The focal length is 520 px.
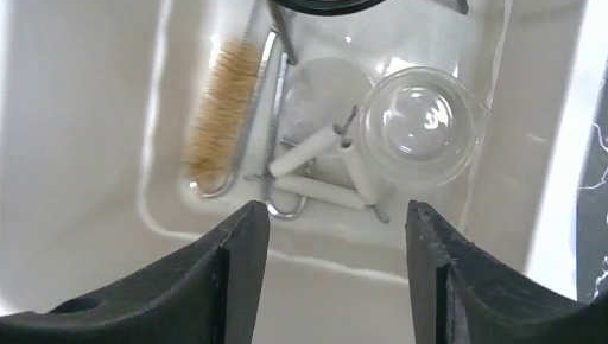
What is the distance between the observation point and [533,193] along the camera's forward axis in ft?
0.57

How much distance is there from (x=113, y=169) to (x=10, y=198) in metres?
0.06

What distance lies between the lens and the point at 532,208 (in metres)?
0.17

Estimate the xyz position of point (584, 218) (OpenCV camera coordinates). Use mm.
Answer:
(170, 29, 296)

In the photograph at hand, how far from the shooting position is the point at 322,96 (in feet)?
1.03

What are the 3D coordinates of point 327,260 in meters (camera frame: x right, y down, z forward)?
(0.014, 0.051, 0.303)

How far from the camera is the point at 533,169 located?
0.18 metres

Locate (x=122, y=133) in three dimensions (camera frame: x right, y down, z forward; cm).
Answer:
(-9.1, -2.0, 27.3)

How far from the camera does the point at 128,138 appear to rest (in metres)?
0.28

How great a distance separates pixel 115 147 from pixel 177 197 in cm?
6.7

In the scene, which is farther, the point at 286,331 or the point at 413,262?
the point at 286,331

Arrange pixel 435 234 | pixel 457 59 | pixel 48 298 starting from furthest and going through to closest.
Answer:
pixel 457 59 > pixel 48 298 > pixel 435 234

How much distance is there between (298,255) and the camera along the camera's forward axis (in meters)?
0.31

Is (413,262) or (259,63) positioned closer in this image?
(413,262)

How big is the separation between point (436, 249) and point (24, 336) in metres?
0.07

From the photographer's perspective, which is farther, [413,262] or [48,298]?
[48,298]

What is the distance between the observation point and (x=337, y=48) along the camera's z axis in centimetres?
30.7

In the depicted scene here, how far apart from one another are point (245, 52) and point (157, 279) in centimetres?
23.8

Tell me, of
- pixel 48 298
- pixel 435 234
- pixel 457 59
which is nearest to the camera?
pixel 435 234

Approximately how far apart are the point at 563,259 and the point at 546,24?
9.4 cm

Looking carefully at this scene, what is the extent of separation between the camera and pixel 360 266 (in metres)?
0.30

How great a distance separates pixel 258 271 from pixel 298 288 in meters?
0.13

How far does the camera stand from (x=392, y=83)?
30.2 cm
